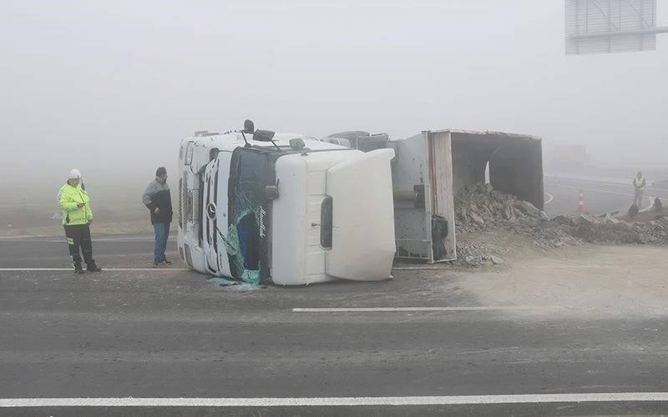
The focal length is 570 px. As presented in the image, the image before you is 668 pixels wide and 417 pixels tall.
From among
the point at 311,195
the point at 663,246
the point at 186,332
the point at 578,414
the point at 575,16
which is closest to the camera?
the point at 578,414

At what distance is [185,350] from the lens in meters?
5.10

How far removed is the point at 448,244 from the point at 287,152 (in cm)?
308

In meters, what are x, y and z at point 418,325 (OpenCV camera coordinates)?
(0.87, 1.20, 5.82)

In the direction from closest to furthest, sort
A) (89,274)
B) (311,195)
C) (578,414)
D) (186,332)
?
(578,414), (186,332), (311,195), (89,274)

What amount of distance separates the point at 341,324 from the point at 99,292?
3.46 meters

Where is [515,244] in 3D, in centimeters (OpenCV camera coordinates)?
(316, 63, 989)

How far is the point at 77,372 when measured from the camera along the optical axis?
459 cm

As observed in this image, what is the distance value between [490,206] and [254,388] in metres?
8.32

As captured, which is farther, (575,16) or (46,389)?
(575,16)

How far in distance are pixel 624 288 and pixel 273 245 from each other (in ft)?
14.8

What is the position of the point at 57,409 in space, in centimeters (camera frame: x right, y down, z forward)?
(-190, 138, 390)

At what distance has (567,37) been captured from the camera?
17609mm

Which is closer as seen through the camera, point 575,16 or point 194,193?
point 194,193

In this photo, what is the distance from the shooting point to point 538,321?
5926mm

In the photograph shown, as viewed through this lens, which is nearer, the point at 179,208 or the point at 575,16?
the point at 179,208

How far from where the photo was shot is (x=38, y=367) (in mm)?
4707

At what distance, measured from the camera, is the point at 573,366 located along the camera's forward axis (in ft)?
15.3

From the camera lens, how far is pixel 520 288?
736cm

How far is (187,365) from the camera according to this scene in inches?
186

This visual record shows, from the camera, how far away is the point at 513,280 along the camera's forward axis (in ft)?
25.7

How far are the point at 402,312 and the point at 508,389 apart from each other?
2.19 m

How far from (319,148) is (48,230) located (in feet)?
46.3
